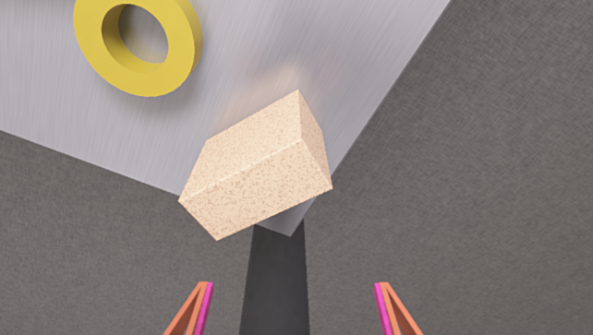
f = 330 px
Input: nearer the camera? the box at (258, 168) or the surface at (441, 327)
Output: box at (258, 168)
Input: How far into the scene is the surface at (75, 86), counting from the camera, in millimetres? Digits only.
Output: 195
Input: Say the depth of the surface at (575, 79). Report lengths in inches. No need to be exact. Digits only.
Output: 45
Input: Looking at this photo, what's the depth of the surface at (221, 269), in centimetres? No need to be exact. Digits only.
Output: 160
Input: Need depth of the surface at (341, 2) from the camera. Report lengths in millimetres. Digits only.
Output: 175
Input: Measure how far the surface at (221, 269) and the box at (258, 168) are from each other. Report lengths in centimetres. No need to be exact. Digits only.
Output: 158
